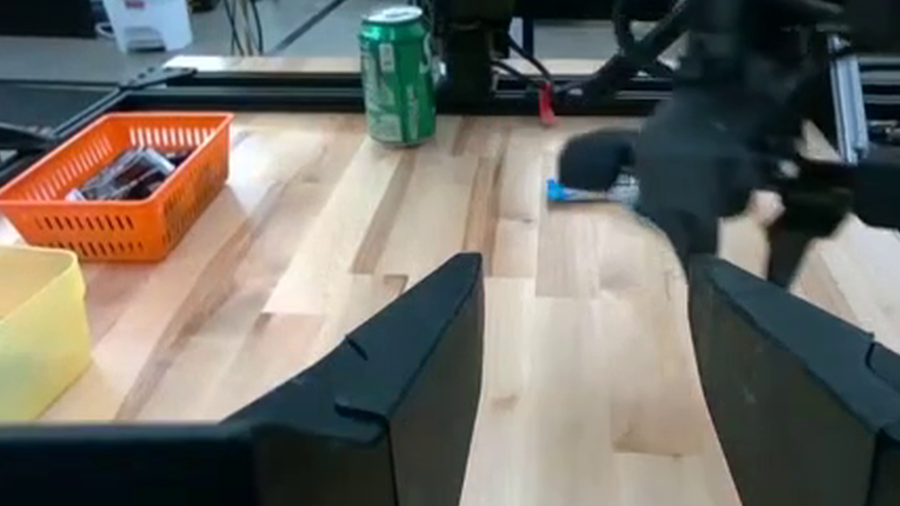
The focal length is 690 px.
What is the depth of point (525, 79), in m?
0.74
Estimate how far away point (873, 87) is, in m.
0.73
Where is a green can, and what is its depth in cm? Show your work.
Location: (397, 81)
Endpoints: (391, 7), (403, 143)
Size in the image = √((403 - 391)² + (143 - 7)²) = 137 px
Actual size ≈ 12.5 cm
Depth = focal length × actual size / size in the image = 690 × 12.5 / 137 = 63.0 cm
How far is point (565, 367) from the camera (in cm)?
39.3
